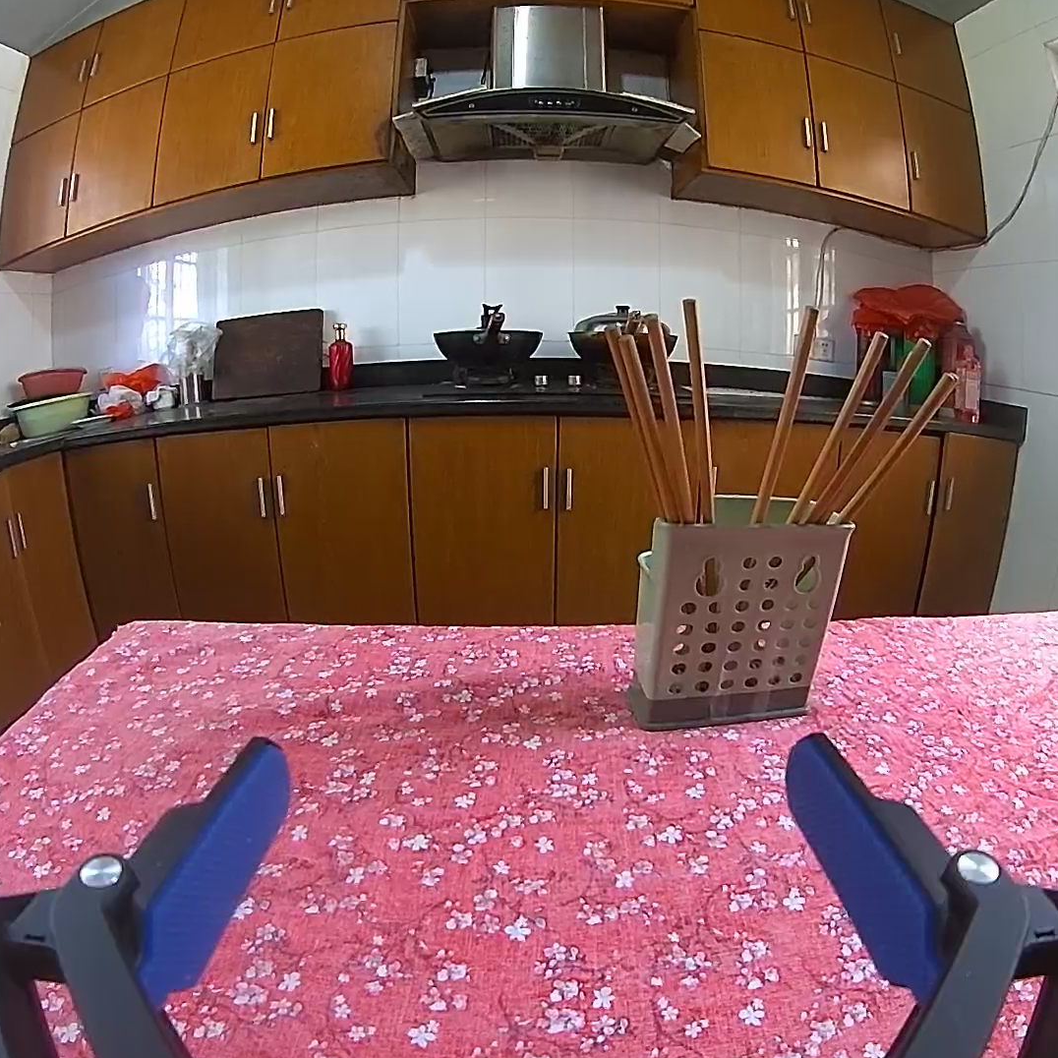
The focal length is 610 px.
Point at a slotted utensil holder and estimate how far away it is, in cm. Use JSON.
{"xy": [732, 598], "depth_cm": 36.8}
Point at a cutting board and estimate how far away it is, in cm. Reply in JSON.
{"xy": [267, 354], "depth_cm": 187.6}
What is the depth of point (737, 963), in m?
0.217
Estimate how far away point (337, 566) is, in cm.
161.9
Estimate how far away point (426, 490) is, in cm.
155.8
